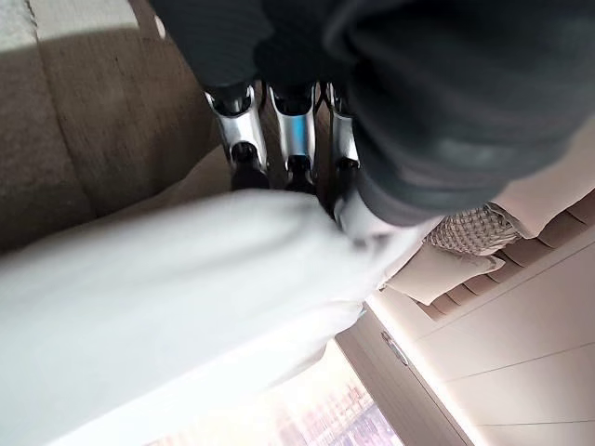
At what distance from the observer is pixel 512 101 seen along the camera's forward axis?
0.322 ft

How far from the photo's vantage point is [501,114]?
100 millimetres

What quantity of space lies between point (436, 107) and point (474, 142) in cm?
2.1

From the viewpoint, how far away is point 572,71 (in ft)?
0.305

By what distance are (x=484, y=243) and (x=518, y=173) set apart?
1.229 m

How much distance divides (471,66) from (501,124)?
2.4 cm

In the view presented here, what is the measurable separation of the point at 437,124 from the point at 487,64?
24 millimetres

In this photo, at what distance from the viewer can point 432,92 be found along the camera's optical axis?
0.104 m

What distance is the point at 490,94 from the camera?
97 mm

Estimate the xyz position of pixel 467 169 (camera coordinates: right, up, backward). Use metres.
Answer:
(0.069, 0.030, -0.124)

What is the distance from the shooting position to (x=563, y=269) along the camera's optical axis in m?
1.095

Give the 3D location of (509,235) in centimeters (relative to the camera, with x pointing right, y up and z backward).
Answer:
(80.8, 1.7, -115.0)

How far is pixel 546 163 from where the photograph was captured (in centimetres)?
12.6

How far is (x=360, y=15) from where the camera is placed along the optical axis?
0.333ft

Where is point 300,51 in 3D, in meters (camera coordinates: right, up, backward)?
(-0.001, 0.083, -0.128)

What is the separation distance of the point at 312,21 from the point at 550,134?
0.101m

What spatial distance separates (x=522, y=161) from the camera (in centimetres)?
12.2
